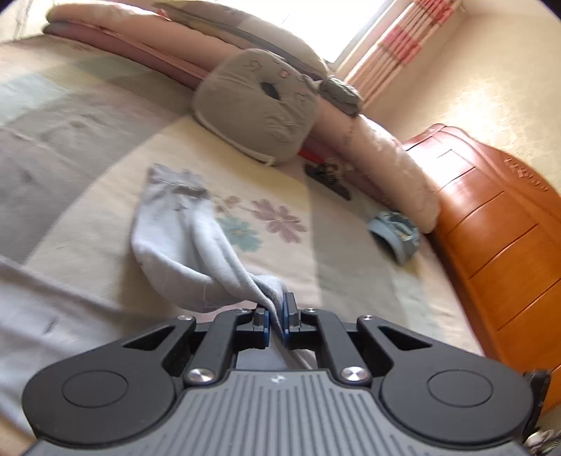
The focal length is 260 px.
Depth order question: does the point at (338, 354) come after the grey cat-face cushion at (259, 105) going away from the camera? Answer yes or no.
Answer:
No.
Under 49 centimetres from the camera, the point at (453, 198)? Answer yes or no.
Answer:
No.
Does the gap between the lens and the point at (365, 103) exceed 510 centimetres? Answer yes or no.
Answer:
No.
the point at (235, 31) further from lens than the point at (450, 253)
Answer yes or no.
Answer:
No.
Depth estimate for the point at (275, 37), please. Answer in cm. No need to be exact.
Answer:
68 centimetres.
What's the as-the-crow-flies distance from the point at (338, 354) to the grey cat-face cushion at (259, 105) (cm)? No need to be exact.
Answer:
62 centimetres.
